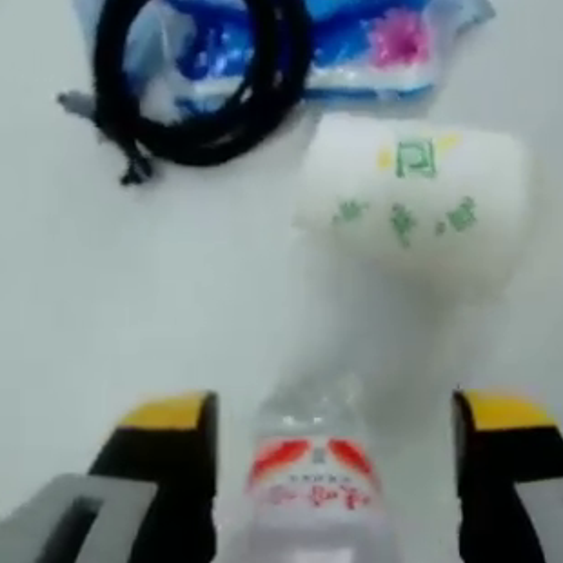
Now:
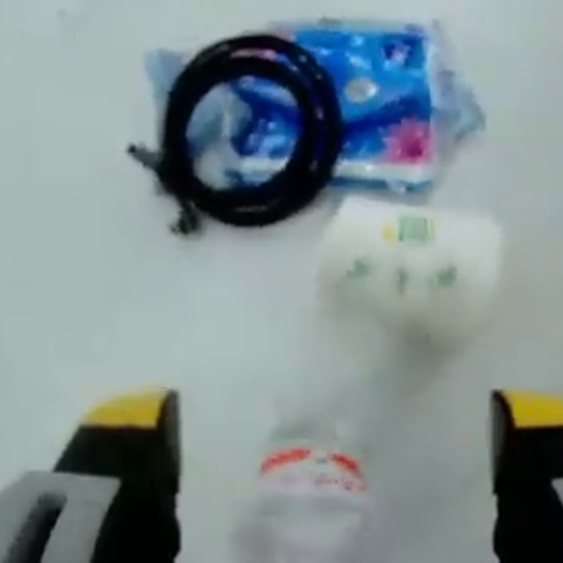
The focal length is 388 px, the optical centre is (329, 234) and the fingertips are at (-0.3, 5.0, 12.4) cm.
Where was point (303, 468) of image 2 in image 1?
[299, 472]
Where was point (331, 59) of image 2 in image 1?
out of view
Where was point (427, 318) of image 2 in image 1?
[441, 267]
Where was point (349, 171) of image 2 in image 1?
[326, 82]
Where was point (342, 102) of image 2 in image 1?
out of view
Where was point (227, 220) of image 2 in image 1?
[184, 161]
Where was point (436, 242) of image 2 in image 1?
[445, 170]
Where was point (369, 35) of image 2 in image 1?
out of view
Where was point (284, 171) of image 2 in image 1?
[242, 91]
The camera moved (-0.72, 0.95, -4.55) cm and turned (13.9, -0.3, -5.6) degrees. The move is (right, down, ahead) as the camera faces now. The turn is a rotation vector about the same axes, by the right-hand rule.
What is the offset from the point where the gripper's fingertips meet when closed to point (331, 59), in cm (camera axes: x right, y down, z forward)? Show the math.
Same point in image 1: out of view, so can't triangulate
Depth ≈ 23.1 cm
Right of the camera ≈ 0.1 cm
Down from the camera ≈ -11.3 cm
Offset = (right, down, depth) - fingertips = (0.1, -11.3, 23.1) - (-0.3, 5.0, 12.4) = (0.4, -16.3, 10.7) cm
Is that point where the fingertips would close? no
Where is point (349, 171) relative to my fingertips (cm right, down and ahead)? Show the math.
Same point in image 1: (326, 82)
Lens distortion: too large to triangulate
Depth ≈ 22.9 cm
Right of the camera = (x - centre x) × depth / focal length = (349 - 329) × 22.9 / 388 = 1.2 cm
Down from the camera = (y - centre y) × depth / focal length = (171 - 234) × 22.9 / 388 = -3.7 cm
Offset = (right, down, depth) - fingertips = (1.2, -3.7, 22.9) - (-0.3, 5.0, 12.4) = (1.5, -8.7, 10.5) cm
Is that point where the fingertips would close? no
